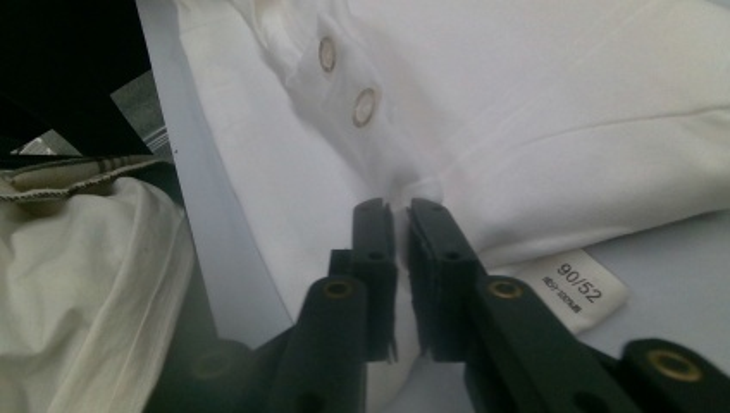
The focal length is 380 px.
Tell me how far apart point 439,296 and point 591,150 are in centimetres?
5.5

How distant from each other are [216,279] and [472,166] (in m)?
0.108

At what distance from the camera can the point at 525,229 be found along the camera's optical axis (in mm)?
88

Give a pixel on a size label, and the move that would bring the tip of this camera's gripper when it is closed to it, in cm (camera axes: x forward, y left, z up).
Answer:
(579, 288), offset (-0.2, -5.5, -1.8)

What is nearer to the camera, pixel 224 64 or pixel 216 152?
pixel 216 152

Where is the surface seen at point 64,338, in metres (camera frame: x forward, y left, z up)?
(0.197, 0.159, -0.071)

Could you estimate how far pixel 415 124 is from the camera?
5.10 inches

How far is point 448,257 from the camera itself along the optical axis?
2.97 inches

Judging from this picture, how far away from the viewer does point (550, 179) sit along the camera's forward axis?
0.090 m

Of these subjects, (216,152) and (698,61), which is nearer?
(698,61)

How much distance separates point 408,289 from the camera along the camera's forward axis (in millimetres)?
87

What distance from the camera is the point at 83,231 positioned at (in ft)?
0.811

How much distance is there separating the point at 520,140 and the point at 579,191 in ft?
0.076

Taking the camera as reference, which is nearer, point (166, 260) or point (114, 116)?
point (166, 260)

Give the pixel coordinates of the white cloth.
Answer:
(558, 85)

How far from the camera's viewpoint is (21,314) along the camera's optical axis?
7.97 inches

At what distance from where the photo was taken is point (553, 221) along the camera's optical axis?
0.087 m

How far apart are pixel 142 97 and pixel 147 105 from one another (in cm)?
8.1

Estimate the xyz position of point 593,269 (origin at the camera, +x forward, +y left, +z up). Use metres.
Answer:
(0.112, -0.069, -0.019)
